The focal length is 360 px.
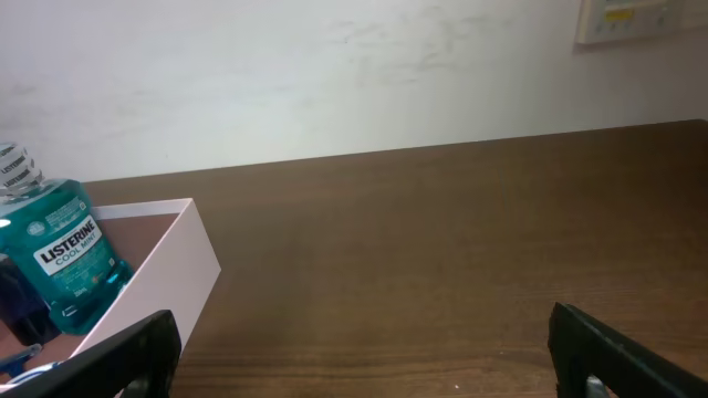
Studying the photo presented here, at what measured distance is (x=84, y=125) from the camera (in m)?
0.612

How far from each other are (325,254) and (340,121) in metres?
0.278

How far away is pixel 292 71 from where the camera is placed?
559 millimetres

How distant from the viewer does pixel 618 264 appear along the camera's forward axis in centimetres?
33.4

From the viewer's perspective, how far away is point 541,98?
570 millimetres

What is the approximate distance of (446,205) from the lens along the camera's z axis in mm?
455

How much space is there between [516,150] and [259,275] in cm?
43.1

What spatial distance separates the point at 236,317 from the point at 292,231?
13.5 cm

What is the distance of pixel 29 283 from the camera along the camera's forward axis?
0.303 m

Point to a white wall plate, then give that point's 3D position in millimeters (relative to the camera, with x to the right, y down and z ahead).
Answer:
(641, 17), at (389, -242, 476)

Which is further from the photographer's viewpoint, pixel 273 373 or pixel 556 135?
pixel 556 135

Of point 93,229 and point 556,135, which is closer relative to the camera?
point 93,229

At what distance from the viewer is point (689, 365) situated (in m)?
0.247

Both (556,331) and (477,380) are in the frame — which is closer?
(556,331)

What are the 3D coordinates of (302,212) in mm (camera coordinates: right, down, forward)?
(-64, 20, 480)

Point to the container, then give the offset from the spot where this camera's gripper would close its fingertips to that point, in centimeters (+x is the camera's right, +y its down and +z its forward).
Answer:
[177, 265], offset (-15.2, 2.5, 21.8)

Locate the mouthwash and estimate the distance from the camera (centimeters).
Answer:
(61, 254), 30.1 centimeters

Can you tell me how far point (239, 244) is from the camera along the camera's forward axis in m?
0.433

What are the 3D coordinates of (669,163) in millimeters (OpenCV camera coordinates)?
(430, -47, 479)

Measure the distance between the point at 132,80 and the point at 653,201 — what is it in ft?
2.436
